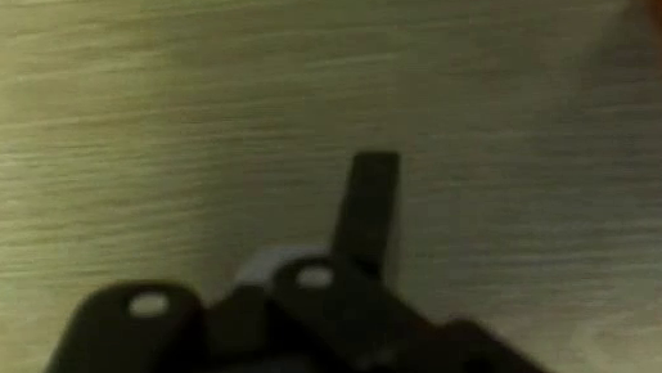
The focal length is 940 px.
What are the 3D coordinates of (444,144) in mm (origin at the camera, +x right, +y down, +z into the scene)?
(30, -11, 249)

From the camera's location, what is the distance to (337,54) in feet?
0.784

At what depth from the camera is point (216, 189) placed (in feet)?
0.859

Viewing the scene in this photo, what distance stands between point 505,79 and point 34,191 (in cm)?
13.0

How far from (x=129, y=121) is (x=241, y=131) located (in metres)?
0.029

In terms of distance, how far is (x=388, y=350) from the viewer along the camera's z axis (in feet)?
0.320

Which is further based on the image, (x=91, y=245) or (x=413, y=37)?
(x=91, y=245)

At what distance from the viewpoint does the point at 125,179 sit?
26.3cm

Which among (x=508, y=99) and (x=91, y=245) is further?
(x=91, y=245)

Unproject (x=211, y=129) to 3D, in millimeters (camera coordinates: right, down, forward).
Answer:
(-31, -15, 253)

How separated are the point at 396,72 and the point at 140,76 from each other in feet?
0.214

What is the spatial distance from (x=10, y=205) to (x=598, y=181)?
0.159 metres

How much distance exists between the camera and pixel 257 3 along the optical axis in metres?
0.235

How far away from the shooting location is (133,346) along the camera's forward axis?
10.7cm

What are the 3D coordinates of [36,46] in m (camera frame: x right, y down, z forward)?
(-0.073, -0.036, 0.246)

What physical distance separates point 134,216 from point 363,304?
0.165 meters

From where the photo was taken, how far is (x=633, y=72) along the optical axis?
23.4 cm

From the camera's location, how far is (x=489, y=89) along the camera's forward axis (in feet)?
0.786

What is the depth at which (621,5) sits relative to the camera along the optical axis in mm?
225

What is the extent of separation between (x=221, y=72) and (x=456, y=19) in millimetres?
62
